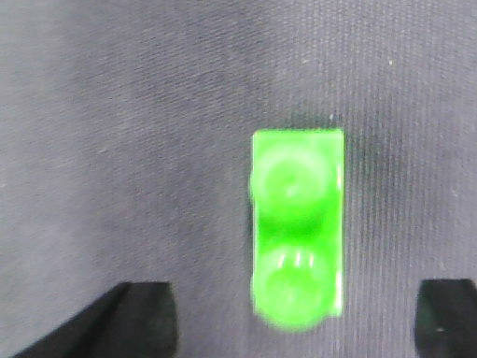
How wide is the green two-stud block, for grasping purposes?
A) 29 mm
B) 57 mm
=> A
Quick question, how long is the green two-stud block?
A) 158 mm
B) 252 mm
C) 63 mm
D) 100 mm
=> C
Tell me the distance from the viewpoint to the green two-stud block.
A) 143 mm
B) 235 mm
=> A
